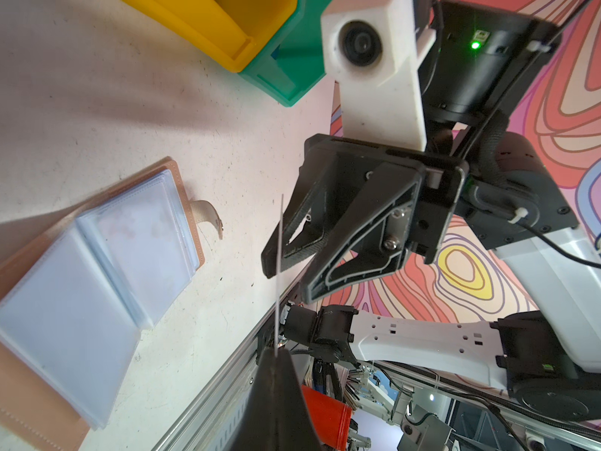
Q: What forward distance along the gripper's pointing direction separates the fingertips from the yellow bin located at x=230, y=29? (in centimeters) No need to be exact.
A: 16 centimeters from the fingertips.
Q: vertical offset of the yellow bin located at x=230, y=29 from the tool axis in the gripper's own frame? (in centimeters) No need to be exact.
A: Go 12 centimeters up.
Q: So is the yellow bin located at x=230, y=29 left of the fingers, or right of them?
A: The answer is left.
